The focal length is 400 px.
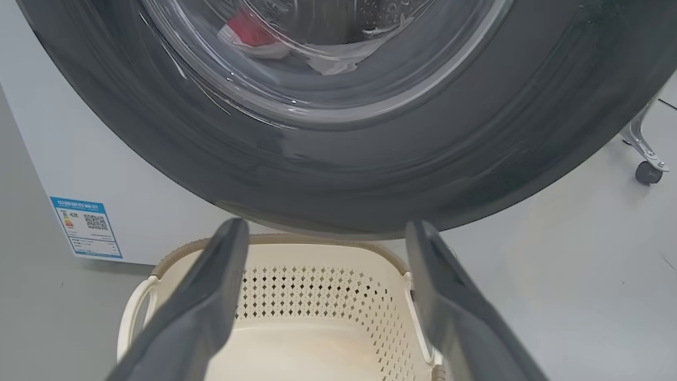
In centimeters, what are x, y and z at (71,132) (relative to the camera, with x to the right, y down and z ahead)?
(-27.8, -6.0, 40.7)

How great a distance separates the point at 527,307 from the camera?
0.609m

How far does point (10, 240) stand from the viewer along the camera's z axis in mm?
564

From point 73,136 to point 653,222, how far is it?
3.445 feet

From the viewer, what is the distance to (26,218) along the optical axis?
0.598 m

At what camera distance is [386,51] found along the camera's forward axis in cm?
38.4

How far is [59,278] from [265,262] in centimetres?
30.5

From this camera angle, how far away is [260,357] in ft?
1.583

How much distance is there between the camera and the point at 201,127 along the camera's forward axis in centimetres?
35.1

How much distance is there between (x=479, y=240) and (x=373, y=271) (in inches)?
5.50

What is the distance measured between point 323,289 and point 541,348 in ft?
1.070

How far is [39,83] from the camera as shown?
0.374 m

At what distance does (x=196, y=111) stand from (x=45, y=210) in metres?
0.449

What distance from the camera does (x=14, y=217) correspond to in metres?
0.597

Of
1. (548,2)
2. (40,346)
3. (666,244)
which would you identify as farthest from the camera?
(666,244)

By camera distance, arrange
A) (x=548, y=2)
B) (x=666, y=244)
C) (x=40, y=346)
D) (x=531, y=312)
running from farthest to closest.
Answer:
(x=666, y=244), (x=531, y=312), (x=40, y=346), (x=548, y=2)

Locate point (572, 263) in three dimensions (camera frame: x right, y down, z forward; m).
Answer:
(0.415, 0.130, 0.701)

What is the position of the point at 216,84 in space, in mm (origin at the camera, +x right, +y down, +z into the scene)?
(-108, -94, 349)

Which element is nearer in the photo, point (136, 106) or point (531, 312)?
point (136, 106)

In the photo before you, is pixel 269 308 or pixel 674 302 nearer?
pixel 269 308

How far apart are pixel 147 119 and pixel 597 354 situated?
0.653 meters

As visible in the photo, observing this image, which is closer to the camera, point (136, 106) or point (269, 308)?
point (136, 106)

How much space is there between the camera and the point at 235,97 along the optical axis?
1.149 feet
